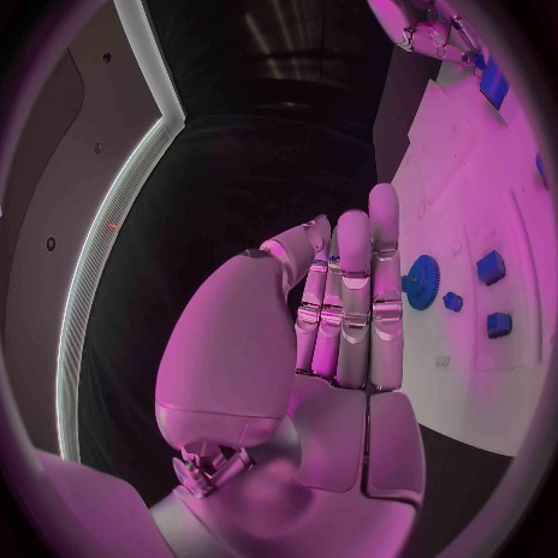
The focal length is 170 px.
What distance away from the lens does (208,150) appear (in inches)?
41.27

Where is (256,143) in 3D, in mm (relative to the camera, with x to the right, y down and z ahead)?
(-154, -752, 992)

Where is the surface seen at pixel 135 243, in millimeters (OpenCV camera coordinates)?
(-1040, -206, 912)

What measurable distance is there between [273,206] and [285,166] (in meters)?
0.253

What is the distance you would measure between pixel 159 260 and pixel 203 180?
50.3cm

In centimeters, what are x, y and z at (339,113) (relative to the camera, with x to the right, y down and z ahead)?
(46.3, -101.1, 96.3)

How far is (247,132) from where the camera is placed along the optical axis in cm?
104.3

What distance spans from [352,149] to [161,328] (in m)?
1.451

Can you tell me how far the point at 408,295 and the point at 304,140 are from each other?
1085 millimetres

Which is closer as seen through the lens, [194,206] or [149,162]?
[194,206]

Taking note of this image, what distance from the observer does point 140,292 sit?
80.2 centimetres

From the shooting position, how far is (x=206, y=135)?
1120 mm

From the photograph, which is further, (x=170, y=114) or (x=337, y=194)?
(x=170, y=114)

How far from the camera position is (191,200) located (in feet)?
3.055

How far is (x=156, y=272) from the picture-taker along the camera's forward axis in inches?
32.43

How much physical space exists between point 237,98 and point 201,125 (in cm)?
40.1

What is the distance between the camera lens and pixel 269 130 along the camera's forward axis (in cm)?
101.9

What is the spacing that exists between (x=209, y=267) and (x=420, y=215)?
0.823 m

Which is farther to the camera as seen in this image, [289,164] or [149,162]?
[149,162]

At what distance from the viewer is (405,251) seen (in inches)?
9.13

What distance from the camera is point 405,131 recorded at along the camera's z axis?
22.9 centimetres
